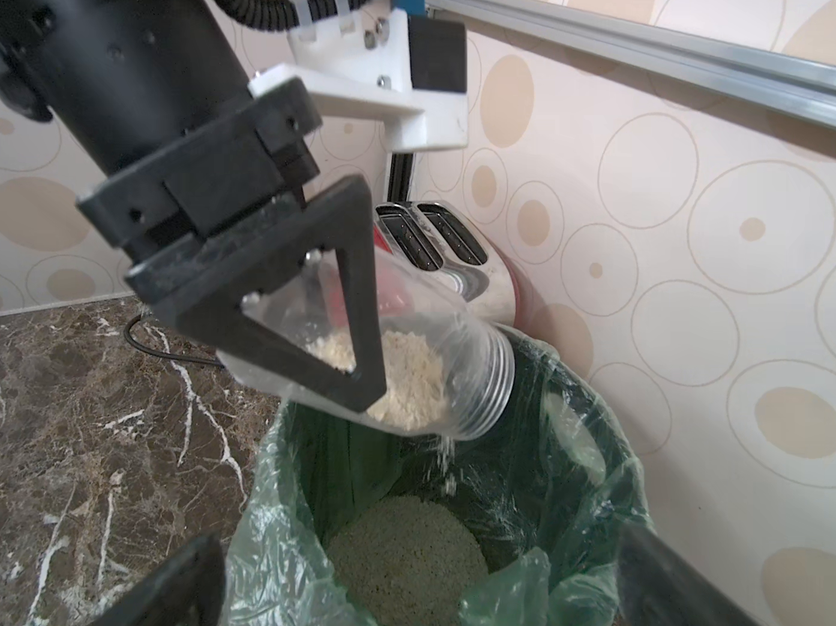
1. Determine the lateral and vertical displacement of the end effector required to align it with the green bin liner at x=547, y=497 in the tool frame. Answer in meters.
0.092 meters right, 0.152 meters down
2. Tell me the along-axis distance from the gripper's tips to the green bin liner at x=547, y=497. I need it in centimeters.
14.7 centimeters
